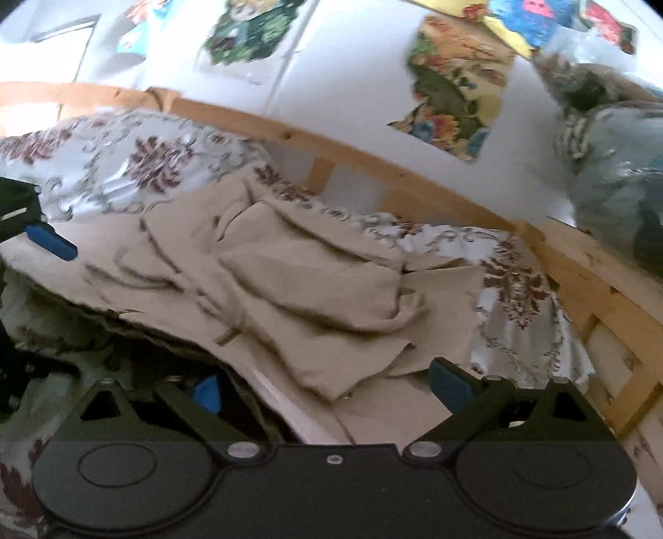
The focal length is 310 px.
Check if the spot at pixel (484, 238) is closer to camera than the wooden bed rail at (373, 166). yep
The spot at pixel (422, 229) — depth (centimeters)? 59.5
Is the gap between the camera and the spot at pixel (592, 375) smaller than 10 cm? nope
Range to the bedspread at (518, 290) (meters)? 0.461
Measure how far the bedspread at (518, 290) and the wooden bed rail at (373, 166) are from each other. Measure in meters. 0.417
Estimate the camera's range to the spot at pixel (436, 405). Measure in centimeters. 27.0
